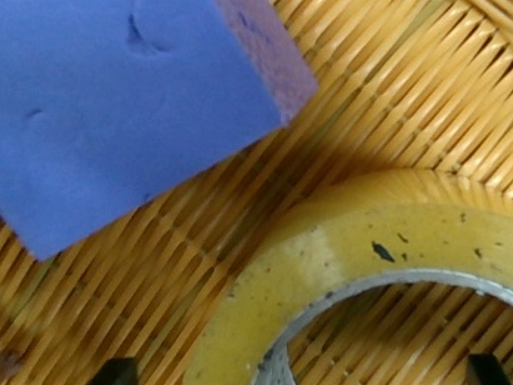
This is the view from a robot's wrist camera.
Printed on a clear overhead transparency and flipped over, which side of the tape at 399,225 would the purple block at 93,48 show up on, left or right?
right
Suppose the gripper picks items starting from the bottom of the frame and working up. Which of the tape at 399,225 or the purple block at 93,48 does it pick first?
the tape
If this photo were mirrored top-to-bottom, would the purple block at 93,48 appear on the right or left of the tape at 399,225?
left
